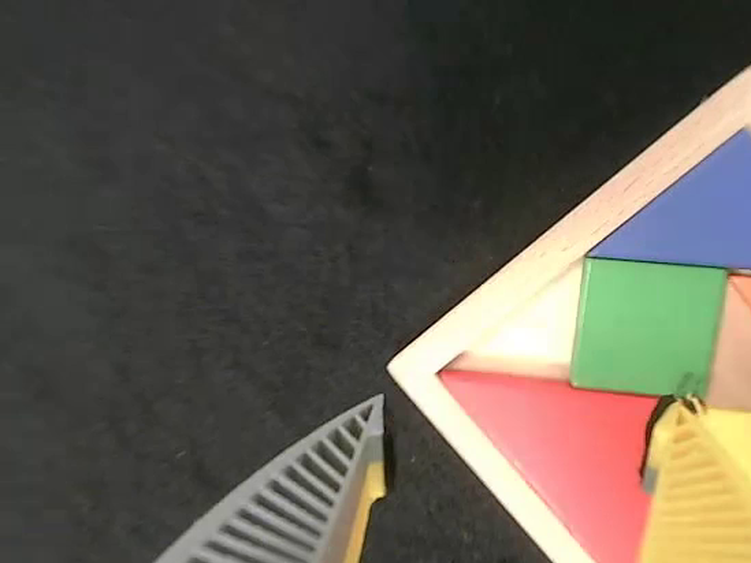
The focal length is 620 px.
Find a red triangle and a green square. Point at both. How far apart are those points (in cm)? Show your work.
Red triangle: pixel (547, 437), depth ≈ 17.2 cm
Green square: pixel (646, 330), depth ≈ 15.8 cm
Gap in the image plane ≈ 3.7 cm
Depth gap = 17.2 − 15.8 = 1.4 cm
Total distance = √(gap in the image plane² + depth gap²) = √(3.7² + 1.4²) = 4.0 cm
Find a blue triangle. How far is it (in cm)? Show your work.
Location: (732, 220)
Edges: (725, 266), (734, 134)
Span in pixels = √((734 − 725)² + (266 − 134)²) = 132 px
Physical span ≈ 3.1 cm
Depth = focal length × physical span ÷ span in pixels = 620 × 3.1 ÷ 132 = 14.6 cm
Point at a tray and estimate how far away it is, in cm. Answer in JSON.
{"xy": [513, 287], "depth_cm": 16.5}
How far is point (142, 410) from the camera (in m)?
0.191
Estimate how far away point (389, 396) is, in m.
0.179
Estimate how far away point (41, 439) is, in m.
0.198
